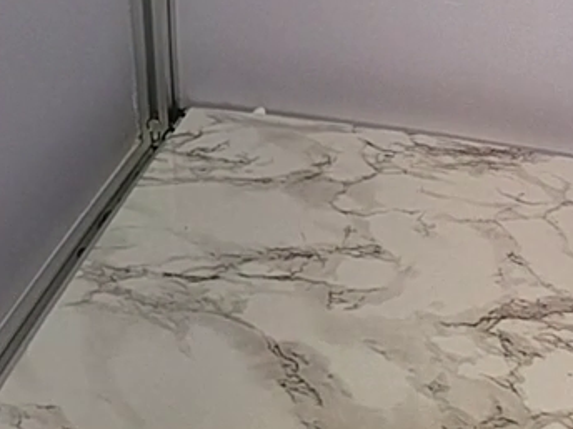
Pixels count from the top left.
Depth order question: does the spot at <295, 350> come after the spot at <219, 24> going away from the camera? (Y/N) N.
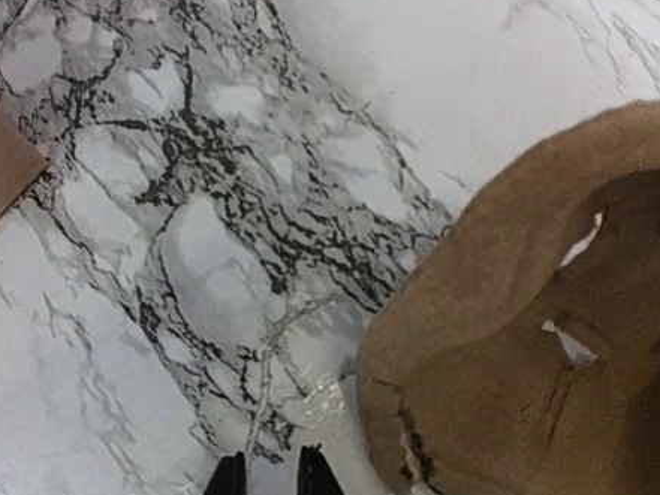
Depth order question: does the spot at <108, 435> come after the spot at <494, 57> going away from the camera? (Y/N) N.
